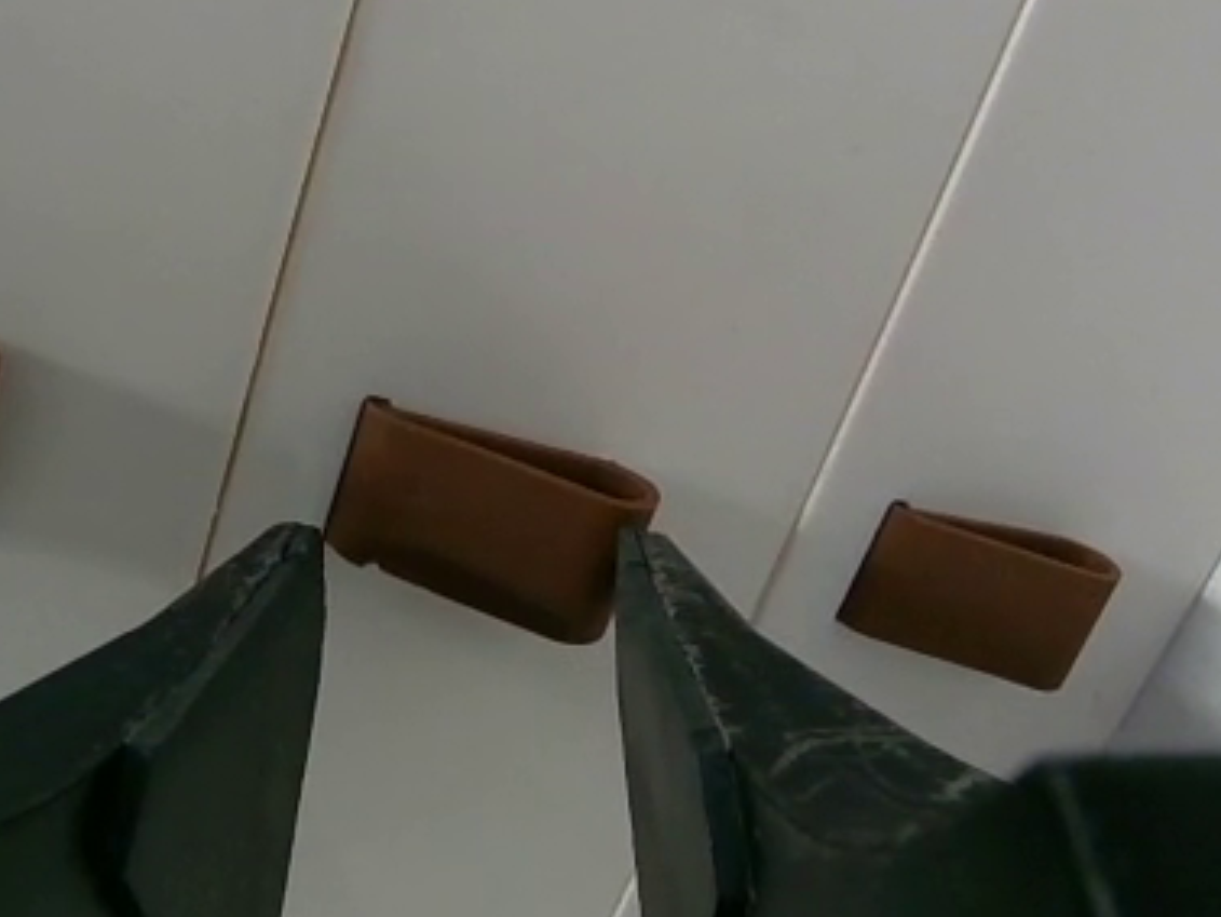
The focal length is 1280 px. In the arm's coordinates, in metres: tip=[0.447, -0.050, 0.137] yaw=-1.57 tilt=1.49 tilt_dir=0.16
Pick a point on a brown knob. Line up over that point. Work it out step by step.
Brown knob: at (490, 516)
Where the gripper would land: (464, 554)
Error right in the picture ≈ 0.003 m
Error up in the picture ≈ 0.005 m
Picture right, in the arm's axes = (cos(yaw), sin(yaw)) = (cos(-1.57), sin(-1.57)) = (0.001, -1.000)
Picture up, in the arm's axes = (-sin(yaw), cos(yaw)) = (1.000, 0.001)
Move = error right × picture right + error up × picture up = 0.003 × (0.001, -1.000) + 0.005 × (1.000, 0.001) = (0.005, -0.003) m
Goal = tip + move = (0.447, -0.050) + (0.005, -0.003) = (0.452, -0.053) m
Distance to move = √(0.005² + (-0.003)²) = 0.006 m
Lined up to begin with (within 0.02 m)? 0.006 < 0.02, so yes
